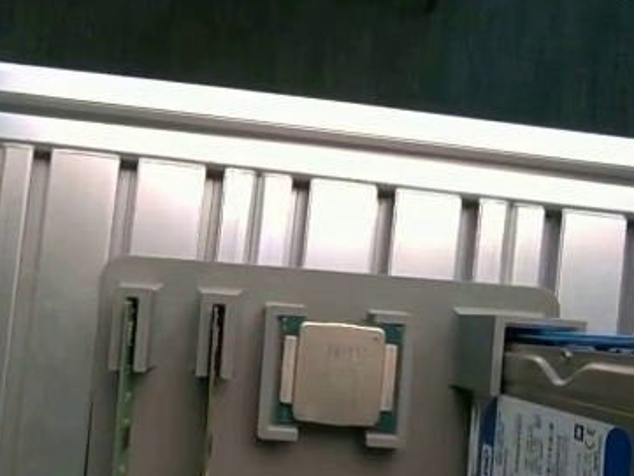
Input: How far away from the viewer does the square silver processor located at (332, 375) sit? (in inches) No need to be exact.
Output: 12 inches
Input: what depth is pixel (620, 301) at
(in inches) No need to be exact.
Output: 14 inches
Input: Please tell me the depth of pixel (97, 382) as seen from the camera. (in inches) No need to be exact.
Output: 12 inches
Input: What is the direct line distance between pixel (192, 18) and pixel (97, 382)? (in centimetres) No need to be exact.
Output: 101 centimetres
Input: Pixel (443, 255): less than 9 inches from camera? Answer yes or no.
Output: no
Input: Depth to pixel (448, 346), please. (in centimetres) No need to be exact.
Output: 32 centimetres
